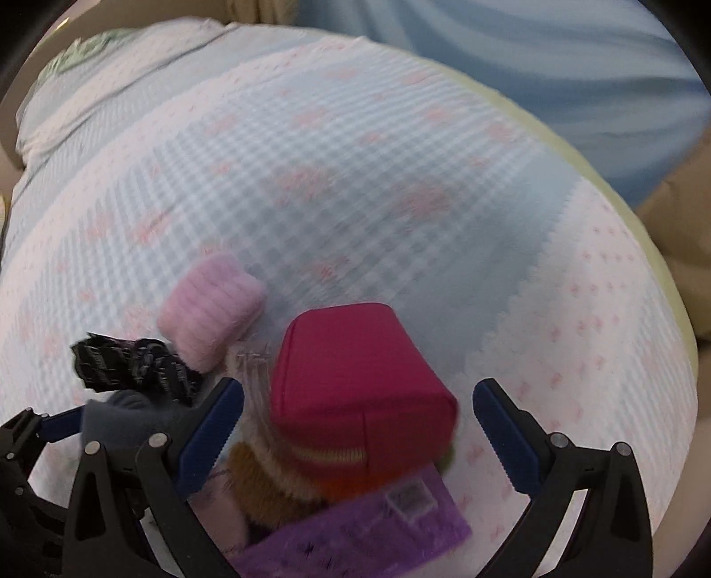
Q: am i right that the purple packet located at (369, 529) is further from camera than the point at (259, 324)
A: no
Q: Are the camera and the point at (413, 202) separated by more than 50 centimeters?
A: no
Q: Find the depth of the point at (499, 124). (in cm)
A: Estimated at 27.4 centimeters.
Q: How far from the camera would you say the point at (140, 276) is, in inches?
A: Estimated at 7.4 inches.
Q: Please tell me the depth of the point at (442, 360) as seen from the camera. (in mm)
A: Its depth is about 175 millimeters.
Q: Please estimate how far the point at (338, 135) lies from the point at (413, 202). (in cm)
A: About 11.3 centimeters.
